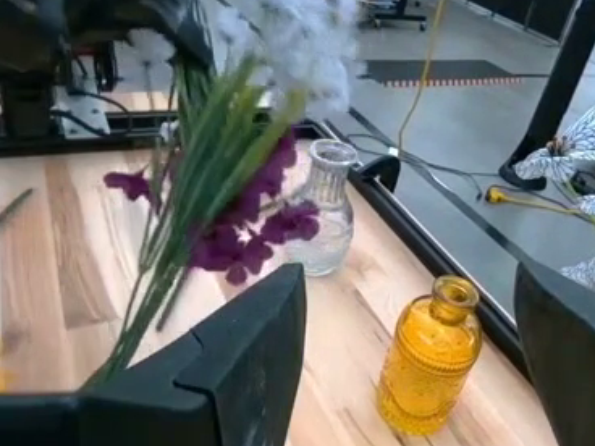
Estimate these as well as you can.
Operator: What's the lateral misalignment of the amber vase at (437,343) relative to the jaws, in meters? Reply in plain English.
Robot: To line the gripper up with the amber vase at (437,343), it needs to move 0.043 meters to the right.
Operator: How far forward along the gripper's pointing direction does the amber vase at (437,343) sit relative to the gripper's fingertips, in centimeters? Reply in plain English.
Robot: Projected onto the approach axis, the distance from the fingertips to the amber vase at (437,343) comes to 22.3 centimeters.
